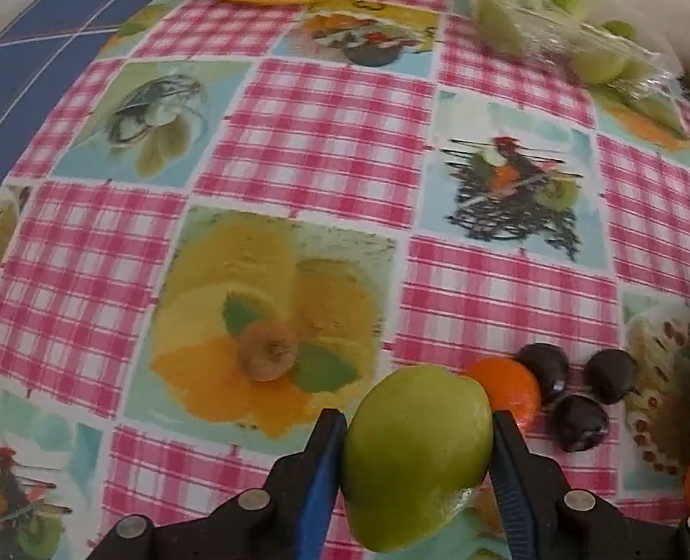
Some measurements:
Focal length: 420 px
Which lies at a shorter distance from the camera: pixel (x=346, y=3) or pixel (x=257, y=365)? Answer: Pixel (x=257, y=365).
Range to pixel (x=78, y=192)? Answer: 8.7 inches.
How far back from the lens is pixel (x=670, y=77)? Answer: 9.3 inches.
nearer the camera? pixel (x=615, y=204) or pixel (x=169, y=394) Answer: Pixel (x=169, y=394).
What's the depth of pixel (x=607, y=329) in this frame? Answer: 7.6 inches.
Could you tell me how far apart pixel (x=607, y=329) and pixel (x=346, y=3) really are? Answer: 13.1 inches.
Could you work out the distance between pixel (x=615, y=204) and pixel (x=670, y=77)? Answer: 5.6 inches.
